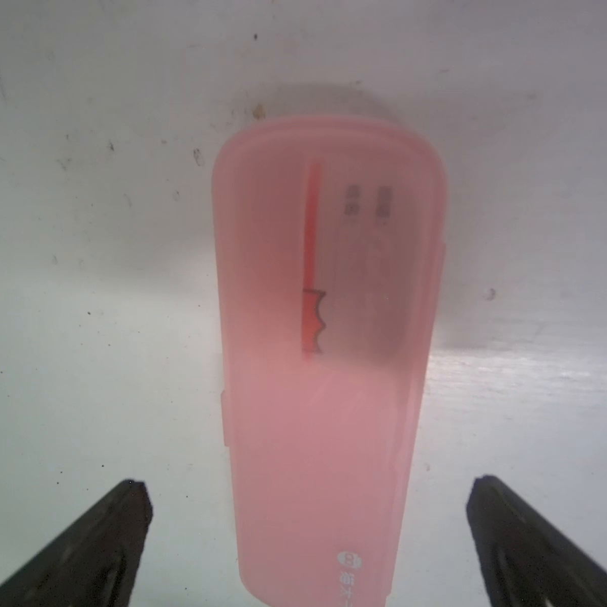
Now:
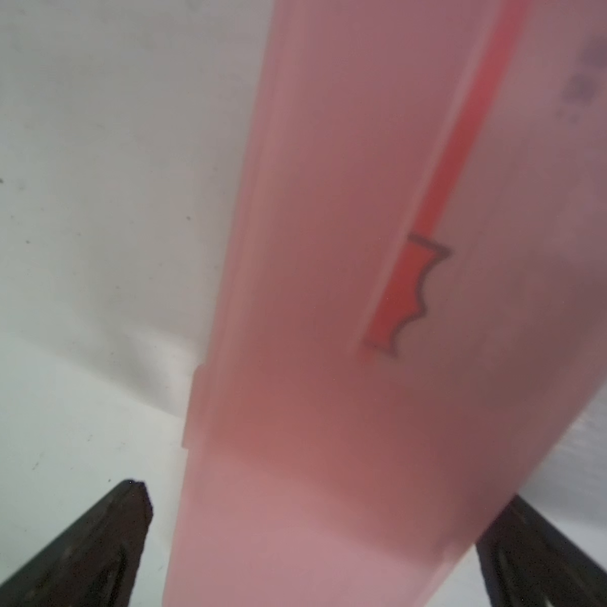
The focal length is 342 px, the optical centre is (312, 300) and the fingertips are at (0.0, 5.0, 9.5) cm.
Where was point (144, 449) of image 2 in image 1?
[204, 463]
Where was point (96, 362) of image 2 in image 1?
[163, 410]
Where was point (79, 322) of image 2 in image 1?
[149, 387]
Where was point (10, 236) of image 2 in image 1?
[99, 344]
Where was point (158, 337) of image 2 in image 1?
[197, 383]
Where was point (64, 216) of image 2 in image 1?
[128, 324]
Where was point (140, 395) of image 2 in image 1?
[195, 425]
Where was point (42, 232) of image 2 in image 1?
[117, 337]
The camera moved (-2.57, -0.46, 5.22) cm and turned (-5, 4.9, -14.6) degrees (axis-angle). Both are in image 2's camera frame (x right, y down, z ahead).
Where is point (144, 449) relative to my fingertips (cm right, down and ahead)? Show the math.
In image 1: (204, 463)
Lens distortion: small, but non-square pixels can throw off triangulation
Estimated depth ≈ 12.2 cm
Right of the camera ≈ -6.0 cm
Down from the camera ≈ 5.0 cm
Offset = (right, down, depth) - fingertips = (-6.0, 5.0, 12.2) - (0.0, 5.0, 9.5) = (-6.0, 0.0, 2.7) cm
Between the fingers? no
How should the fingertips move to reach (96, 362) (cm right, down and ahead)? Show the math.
In image 1: (163, 410)
Lens distortion: small, but non-square pixels can throw off triangulation
Estimated depth ≈ 11.1 cm
Right of the camera = (x - centre x) · depth / focal length = (96 - 312) · 11.1 / 342 = -7.0 cm
Down from the camera = (y - centre y) · depth / focal length = (362 - 300) · 11.1 / 342 = 2.0 cm
Offset = (right, down, depth) - fingertips = (-7.0, 2.0, 11.1) - (0.0, 5.0, 9.5) = (-7.0, -3.0, 1.6) cm
Between the fingers? no
